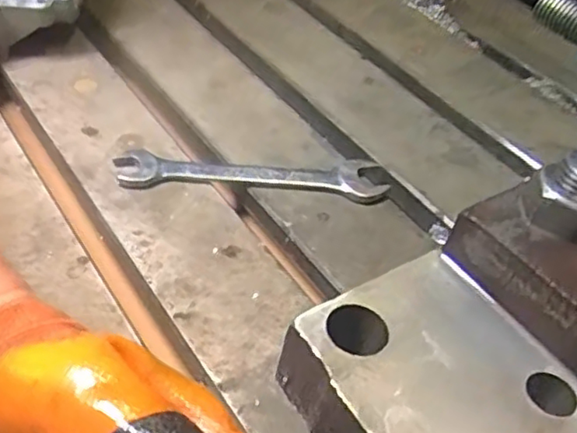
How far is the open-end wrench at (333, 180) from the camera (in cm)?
41.8
